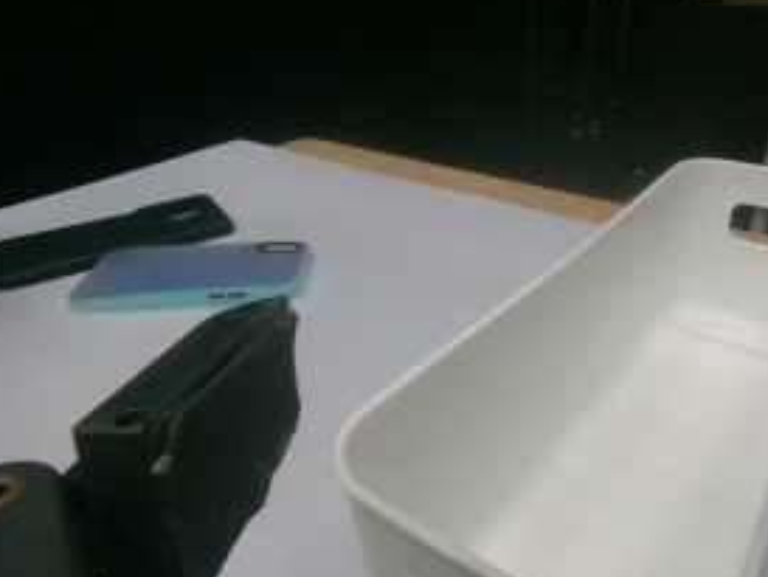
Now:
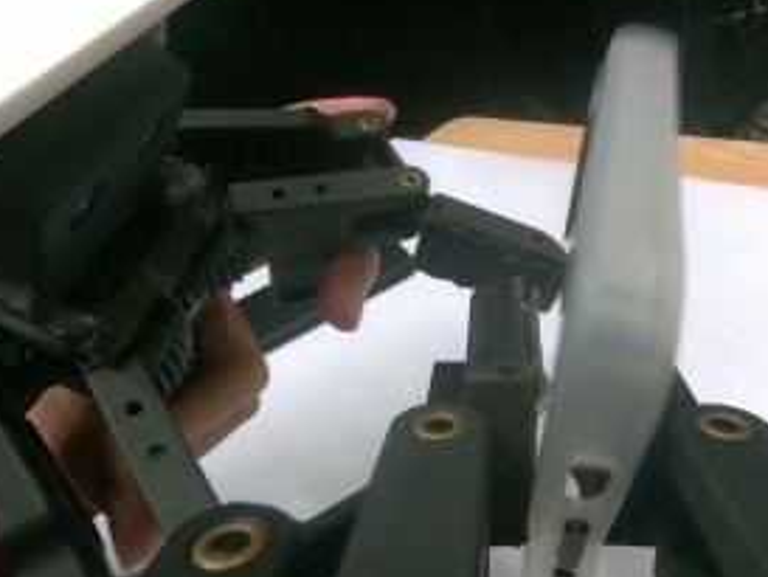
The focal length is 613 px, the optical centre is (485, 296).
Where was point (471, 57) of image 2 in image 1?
[339, 114]
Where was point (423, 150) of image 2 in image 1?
[275, 153]
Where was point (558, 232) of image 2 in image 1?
[370, 219]
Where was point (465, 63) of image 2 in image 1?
[332, 117]
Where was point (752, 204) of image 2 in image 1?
[529, 219]
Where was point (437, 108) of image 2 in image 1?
hidden
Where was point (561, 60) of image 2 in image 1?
[422, 134]
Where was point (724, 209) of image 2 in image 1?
[507, 219]
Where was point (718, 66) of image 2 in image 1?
[557, 169]
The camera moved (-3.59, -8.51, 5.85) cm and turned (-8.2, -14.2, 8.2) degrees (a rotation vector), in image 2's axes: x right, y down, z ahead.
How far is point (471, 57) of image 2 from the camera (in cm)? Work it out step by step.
In image 1: (339, 114)
Lens distortion: small
Corrected for the turn = (339, 114) rotated by (8.2, 14.2, -8.2) degrees = (459, 34)
Parallax in y = 34 - 57 = -23 px
Pixels from centre = 34 - 296 = -262 px
Depth = (focal length · move down - pixels from centre · move ahead) / parallax = (613 · (-8.51) - (-262) · 5.85) / (-23) = (-5216.63 - (-1532.7)) / (-23) = -3683.93 / (-23) = 160.2 cm
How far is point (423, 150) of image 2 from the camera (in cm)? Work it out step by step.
In image 1: (275, 153)
Lens distortion: small
Corrected for the turn = (275, 153) rotated by (8.2, 14.2, -8.2) degrees = (405, 88)
Parallax in y = 88 - 150 = -62 px
Pixels from centre = 88 - 296 = -208 px
Depth = (focal length · move down - pixels from centre · move ahead) / parallax = (613 · (-8.51) - (-208) · 5.85) / (-62) = (-5216.63 - (-1216.8)) / (-62) = -3999.83 / (-62) = 64.5 cm
